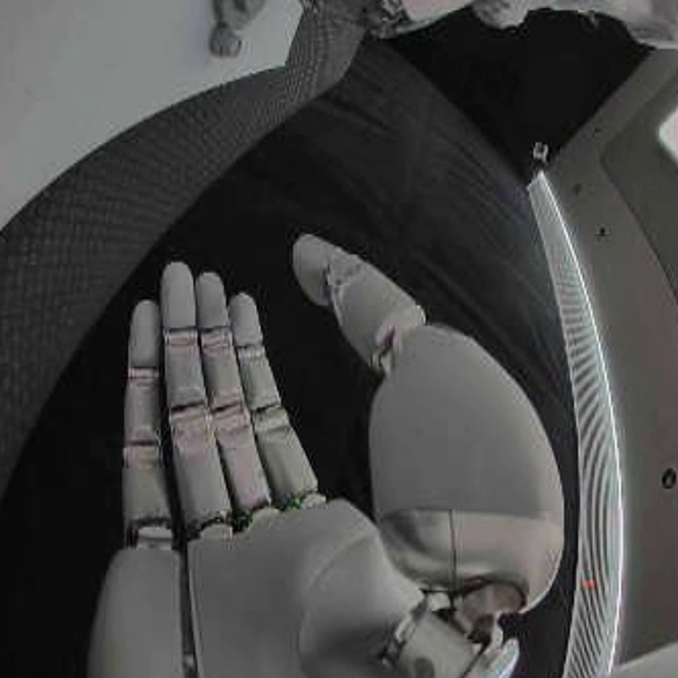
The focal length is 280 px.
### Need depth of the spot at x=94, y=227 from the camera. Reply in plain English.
The camera is 142 mm from the spot at x=94, y=227.

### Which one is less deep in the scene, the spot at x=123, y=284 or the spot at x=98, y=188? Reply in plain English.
The spot at x=98, y=188, by the look of it.

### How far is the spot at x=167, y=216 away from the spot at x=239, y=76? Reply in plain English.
Somewhere around 137 mm.

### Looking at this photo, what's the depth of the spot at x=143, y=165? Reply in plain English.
It's roughly 165 mm from the lens.

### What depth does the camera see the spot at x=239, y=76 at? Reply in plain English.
It's about 211 mm away.

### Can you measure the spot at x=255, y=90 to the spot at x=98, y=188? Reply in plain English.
Around 217 mm.

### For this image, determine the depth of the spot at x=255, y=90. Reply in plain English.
The spot at x=255, y=90 sits about 265 mm away.

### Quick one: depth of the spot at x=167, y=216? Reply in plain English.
I'd say 240 mm.

